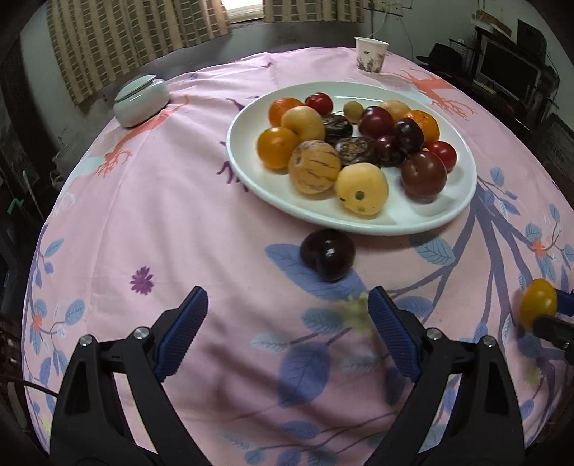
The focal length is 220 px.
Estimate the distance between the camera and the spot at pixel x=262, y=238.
16.7 cm
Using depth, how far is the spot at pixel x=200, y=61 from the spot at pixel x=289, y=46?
44.4 cm
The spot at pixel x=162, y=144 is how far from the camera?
27.2 cm
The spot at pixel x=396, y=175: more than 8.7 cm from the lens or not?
yes
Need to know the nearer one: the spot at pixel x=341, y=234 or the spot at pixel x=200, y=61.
the spot at pixel x=341, y=234
